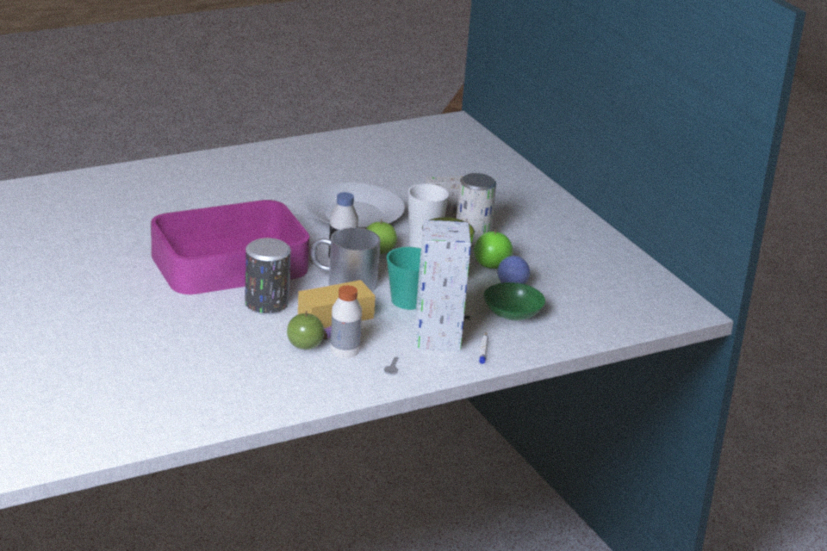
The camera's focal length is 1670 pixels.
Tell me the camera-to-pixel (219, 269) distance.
Approx. 2.83 m.
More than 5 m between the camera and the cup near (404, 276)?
No.
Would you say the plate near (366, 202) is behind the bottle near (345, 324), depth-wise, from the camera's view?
Yes.
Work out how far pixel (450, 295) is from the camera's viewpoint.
Approx. 2.68 m.
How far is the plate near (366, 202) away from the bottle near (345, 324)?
Approx. 0.56 m.
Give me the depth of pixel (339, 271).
Approx. 2.85 m.
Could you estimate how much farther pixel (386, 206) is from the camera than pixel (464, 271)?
Approx. 0.49 m.
